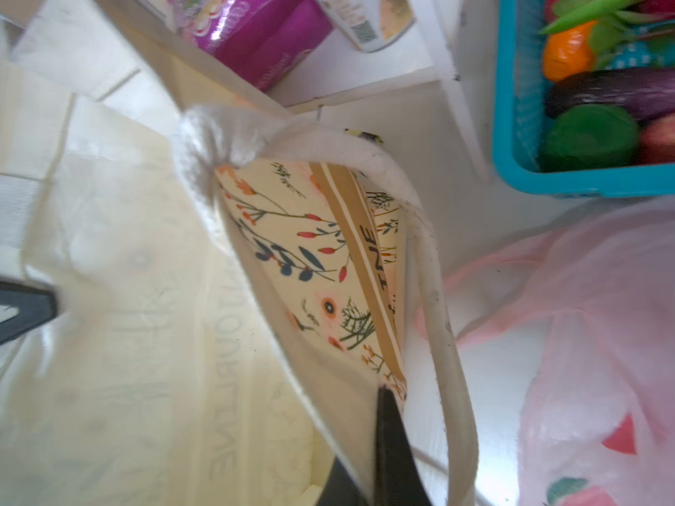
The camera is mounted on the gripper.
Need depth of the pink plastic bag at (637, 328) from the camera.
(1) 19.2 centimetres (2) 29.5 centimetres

1

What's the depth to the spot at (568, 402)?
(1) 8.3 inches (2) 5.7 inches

1

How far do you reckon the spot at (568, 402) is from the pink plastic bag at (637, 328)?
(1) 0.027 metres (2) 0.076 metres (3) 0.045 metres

2

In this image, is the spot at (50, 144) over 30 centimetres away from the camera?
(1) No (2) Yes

1

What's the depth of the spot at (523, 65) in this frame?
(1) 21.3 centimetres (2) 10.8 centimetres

1

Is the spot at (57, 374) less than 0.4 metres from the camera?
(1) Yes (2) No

1

